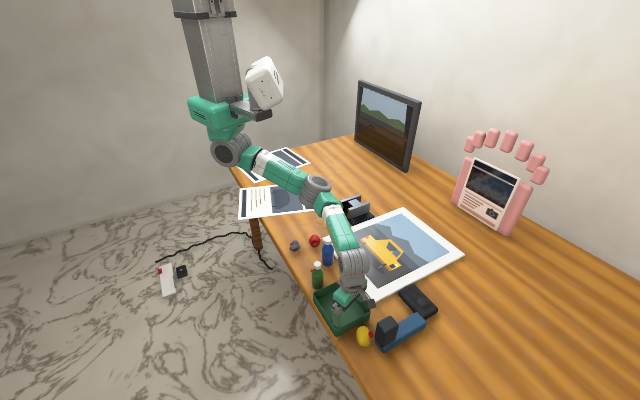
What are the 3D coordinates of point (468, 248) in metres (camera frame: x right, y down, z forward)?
(0.640, 0.209, 1.254)

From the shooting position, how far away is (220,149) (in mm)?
1040

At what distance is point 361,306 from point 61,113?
246.9 centimetres

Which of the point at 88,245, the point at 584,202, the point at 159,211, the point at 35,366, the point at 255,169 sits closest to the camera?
the point at 255,169

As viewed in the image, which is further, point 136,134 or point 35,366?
point 136,134

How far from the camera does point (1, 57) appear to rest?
1.806m

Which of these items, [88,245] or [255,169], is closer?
[255,169]

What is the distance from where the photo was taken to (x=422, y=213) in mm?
1451

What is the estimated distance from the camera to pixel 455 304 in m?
1.031

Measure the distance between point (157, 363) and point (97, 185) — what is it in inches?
64.24

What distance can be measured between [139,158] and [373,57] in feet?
6.877

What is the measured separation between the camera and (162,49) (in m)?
2.176

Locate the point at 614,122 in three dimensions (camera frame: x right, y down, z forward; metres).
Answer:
(1.145, -0.301, 1.131)

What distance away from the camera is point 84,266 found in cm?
217.0

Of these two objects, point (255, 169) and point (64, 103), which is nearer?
point (255, 169)

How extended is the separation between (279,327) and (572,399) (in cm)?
137.3

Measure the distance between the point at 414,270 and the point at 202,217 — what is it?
81.64 inches

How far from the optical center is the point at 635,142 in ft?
3.596

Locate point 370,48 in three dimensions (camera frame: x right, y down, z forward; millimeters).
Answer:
(384, -1152, 2214)

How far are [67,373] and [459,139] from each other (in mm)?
2560

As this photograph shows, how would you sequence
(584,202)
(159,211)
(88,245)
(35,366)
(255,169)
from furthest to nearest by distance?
1. (159,211)
2. (88,245)
3. (35,366)
4. (584,202)
5. (255,169)

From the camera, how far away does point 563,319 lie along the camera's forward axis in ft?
3.223

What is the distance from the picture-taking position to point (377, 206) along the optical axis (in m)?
1.499
